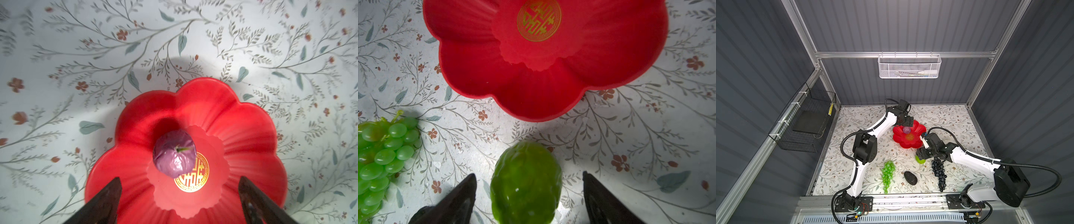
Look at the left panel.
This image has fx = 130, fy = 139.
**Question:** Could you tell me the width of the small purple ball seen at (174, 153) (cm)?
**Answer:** ~5.2 cm

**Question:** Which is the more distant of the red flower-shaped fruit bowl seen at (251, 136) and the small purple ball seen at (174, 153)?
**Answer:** The red flower-shaped fruit bowl

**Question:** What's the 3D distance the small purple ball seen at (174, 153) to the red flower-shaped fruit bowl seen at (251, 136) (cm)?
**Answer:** ~12.6 cm

